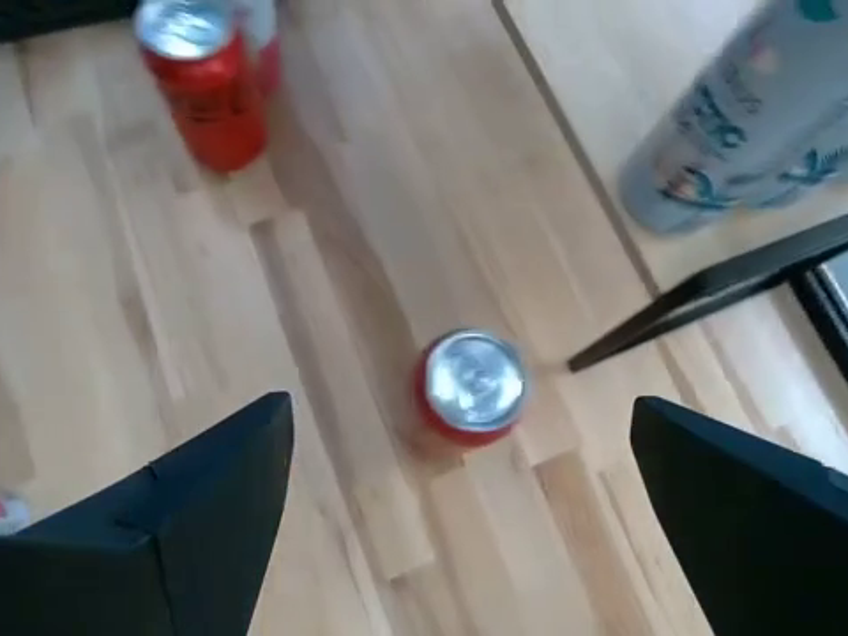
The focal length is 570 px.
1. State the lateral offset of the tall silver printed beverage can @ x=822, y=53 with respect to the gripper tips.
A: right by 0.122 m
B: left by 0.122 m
A: right by 0.122 m
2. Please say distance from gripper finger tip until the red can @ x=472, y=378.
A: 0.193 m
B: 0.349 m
A: 0.193 m
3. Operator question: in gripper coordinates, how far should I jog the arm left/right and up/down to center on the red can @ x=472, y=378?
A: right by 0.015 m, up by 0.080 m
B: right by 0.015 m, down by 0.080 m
B: right by 0.015 m, down by 0.080 m
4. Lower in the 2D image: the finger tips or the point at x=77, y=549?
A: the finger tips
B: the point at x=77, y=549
B: the point at x=77, y=549
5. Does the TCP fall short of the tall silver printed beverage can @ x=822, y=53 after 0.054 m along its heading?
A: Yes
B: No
A: Yes
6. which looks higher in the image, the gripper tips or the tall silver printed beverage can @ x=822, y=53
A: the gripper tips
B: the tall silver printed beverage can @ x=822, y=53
B: the tall silver printed beverage can @ x=822, y=53
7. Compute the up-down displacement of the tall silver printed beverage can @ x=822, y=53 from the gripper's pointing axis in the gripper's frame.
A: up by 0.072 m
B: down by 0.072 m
A: up by 0.072 m
